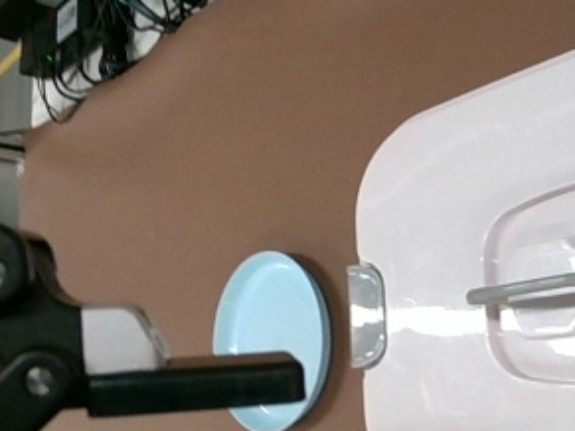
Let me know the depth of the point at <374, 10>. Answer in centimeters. 72.5 centimeters
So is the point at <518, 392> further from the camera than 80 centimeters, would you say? No
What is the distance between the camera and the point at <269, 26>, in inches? 33.7 inches
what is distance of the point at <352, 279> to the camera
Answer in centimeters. 48.7 centimeters
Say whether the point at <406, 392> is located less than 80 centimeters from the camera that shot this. Yes
